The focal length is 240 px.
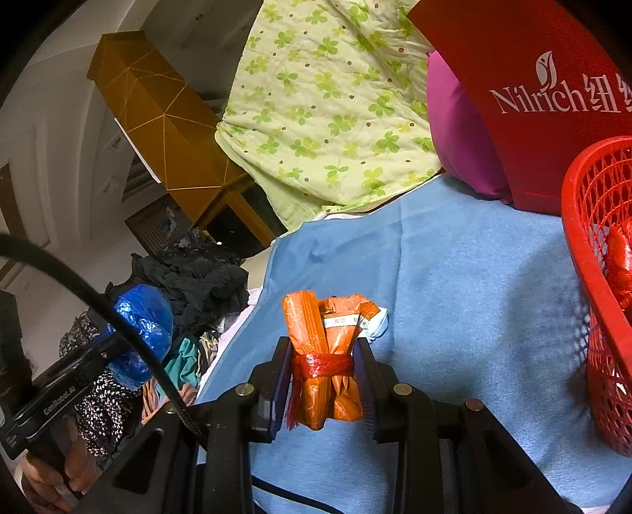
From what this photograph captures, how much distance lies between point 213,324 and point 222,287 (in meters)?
0.14

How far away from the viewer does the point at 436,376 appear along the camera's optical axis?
199 millimetres

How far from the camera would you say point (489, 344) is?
182 mm

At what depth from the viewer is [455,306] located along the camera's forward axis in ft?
0.82

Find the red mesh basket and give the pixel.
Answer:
[600,276]

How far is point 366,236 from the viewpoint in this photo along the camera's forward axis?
0.59 m

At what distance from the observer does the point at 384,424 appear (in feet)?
0.20

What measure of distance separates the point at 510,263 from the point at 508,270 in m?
0.01

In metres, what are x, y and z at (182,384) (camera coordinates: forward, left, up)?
(0.575, 0.400, -0.309)

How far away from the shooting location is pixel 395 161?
785mm

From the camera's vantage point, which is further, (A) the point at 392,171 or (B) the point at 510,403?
(A) the point at 392,171

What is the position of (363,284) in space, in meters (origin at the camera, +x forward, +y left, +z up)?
(0.433, -0.078, -0.010)

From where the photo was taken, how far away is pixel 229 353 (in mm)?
601

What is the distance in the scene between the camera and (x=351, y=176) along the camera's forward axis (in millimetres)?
883

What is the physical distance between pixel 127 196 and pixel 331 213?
14.801 feet

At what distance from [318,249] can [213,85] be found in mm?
3666

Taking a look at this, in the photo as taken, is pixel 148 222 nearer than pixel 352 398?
No

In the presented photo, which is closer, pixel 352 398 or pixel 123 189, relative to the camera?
pixel 352 398
